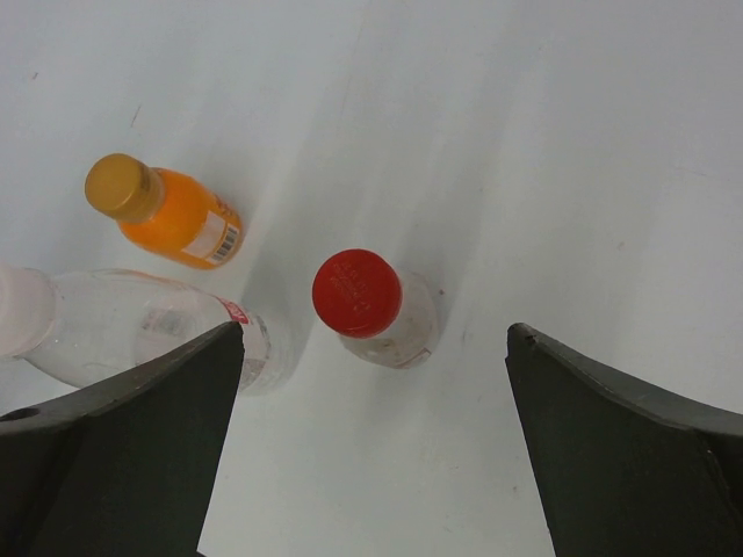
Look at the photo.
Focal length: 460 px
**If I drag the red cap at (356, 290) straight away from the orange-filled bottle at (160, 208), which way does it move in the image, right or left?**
Right

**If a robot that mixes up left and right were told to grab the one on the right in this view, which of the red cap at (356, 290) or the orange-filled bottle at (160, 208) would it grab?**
The orange-filled bottle

